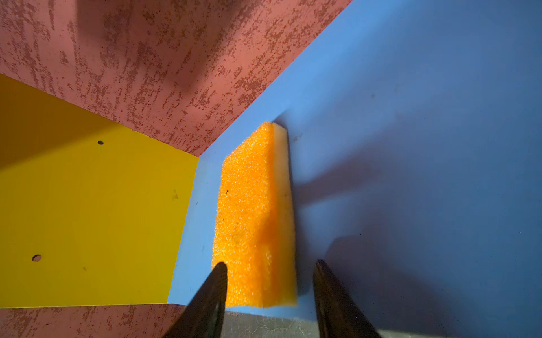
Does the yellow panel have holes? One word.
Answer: Yes
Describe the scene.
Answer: An orange sponge-like block with a whitish side rests on a smooth blue surface. A yellow panel with small holes is on the left, and a mottled reddish surface is behind it. Two dark gripper fingertips show at the bottom edge.
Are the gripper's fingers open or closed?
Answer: The gripper's fingers are open, with a gap between them.
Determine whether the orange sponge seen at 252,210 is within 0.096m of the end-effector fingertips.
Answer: Yes
